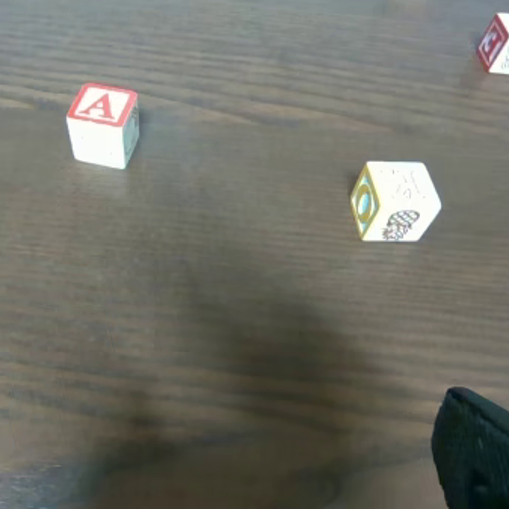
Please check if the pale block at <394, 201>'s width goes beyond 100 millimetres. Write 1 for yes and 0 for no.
0
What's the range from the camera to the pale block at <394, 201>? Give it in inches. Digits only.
9.1
